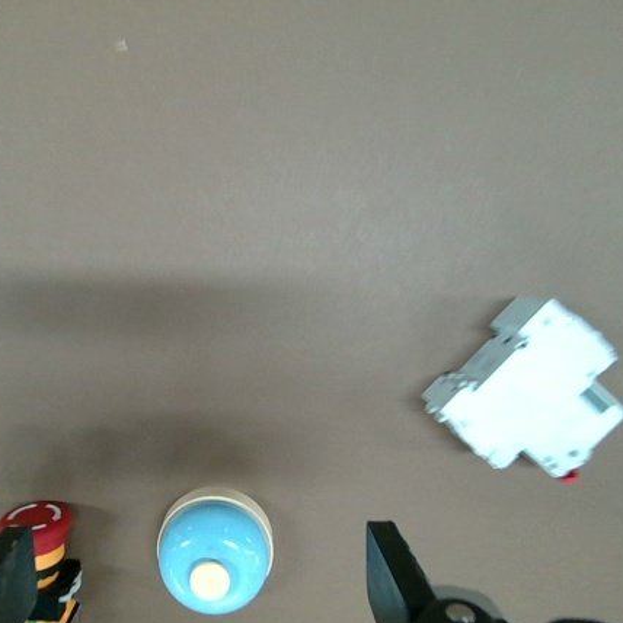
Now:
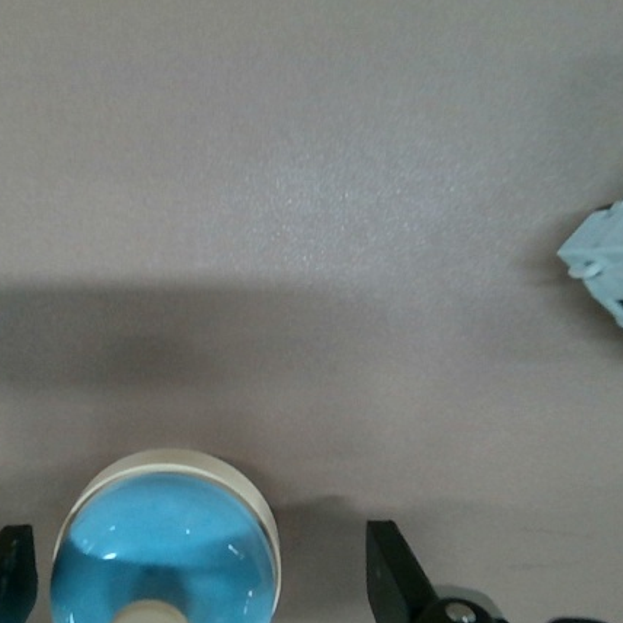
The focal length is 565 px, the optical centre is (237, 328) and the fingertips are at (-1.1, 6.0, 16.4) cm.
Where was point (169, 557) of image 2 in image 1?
[218, 542]
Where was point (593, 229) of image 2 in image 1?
[436, 387]
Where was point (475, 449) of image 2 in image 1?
[376, 492]
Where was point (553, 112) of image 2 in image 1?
[419, 323]
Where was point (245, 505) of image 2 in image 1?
[255, 518]
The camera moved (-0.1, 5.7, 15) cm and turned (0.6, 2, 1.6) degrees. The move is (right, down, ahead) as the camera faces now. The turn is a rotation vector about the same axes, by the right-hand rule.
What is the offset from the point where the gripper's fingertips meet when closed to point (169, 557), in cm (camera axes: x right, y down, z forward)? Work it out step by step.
Same point in image 1: (218, 542)
Lens distortion: small
Without the rotation = (218, 542) rotated by (-0.6, -2, -1.6) degrees = (204, 550)
Shift in x = 204 − 169 = 35 px
Pixels from centre = 204 − 237 = -33 px
Depth = (focal length × move right − pixels from centre × move ahead) ÷ shift = (565 × (-0.1) − (-33) × 15) ÷ 35 = (-56.5 − (-495)) ÷ 35 = 438.5 ÷ 35 = 12.5 cm
Right of the camera = (x − centre x) × depth ÷ focal length = (169 − 237) × 12.5 ÷ 565 = -1.5 cm
Down from the camera = (y − centre y) × depth ÷ focal length = (557 − 328) × 12.5 ÷ 565 = 5.1 cm
From the fingertips = (right, down, depth) − fingertips = (-1.5, 5.1, 12.5) − (-1.1, 6.0, 16.4) = (-0.4, -0.9, -3.9) cm
Between the fingers? maybe
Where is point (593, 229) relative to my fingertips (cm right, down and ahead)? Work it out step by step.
Same point in image 1: (436, 387)
Lens distortion: small
Without the rotation = (436, 387) rotated by (-0.6, -2, -1.6) degrees = (416, 387)
Shift in x = 416 − 593 = -177 px
Pixels from centre = 416 − 237 = 179 px
Depth = (focal length × move right − pixels from centre × move ahead) ÷ shift = (565 × (-0.1) − 179 × 15) ÷ (-177) = (-56.5 − 2685) ÷ (-177) = -2741.5 ÷ (-177) = 15.5 cm
Right of the camera ≈ 9.9 cm
Down from the camera ≈ -2.8 cm
From the fingertips = (right, down, depth) − fingertips = (9.9, -2.8, 15.5) − (-1.1, 6.0, 16.4) = (11.0, -8.8, -0.9) cm
Between the fingers? no
